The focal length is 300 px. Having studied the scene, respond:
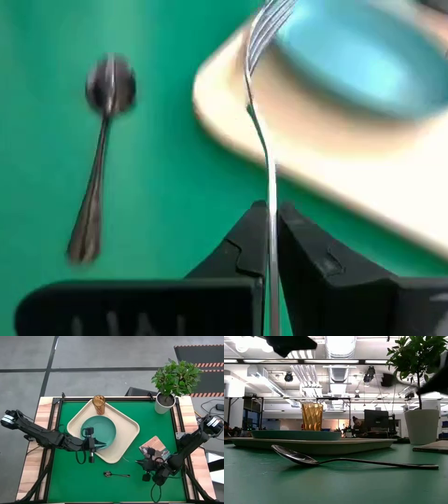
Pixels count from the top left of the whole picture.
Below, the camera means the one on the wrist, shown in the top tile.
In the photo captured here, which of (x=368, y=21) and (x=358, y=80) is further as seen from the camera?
(x=368, y=21)

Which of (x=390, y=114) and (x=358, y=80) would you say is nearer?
(x=390, y=114)

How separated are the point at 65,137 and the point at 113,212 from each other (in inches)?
2.97

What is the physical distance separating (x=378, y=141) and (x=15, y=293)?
0.307 metres

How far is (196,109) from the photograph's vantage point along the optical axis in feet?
0.840

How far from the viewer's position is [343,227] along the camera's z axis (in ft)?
0.736

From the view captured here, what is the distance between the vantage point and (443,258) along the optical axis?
0.740 ft

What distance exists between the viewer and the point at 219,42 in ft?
1.126

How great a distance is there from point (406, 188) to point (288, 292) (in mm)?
234

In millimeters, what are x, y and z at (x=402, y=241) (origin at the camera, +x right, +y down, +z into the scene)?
(140, 58, 227)

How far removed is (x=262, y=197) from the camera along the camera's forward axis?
0.231m

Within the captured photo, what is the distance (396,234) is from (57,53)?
0.332 m

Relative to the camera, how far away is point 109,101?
0.819 ft

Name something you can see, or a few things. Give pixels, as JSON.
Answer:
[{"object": "fork", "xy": [271, 179]}]

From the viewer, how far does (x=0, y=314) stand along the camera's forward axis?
17.0 centimetres

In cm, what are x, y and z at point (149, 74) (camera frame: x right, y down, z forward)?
(-6.9, -8.9, 29.2)

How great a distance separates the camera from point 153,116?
262mm

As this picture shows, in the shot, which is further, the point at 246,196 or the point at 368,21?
the point at 368,21
